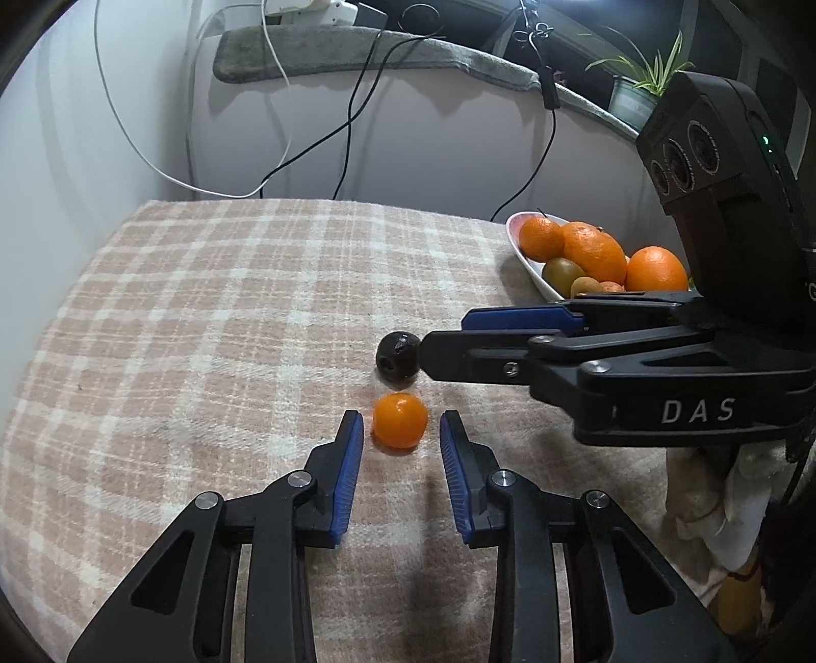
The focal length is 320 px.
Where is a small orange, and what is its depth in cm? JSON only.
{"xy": [401, 415], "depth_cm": 12.3}
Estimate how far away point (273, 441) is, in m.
0.122
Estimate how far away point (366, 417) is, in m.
0.142
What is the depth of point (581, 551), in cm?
5.3
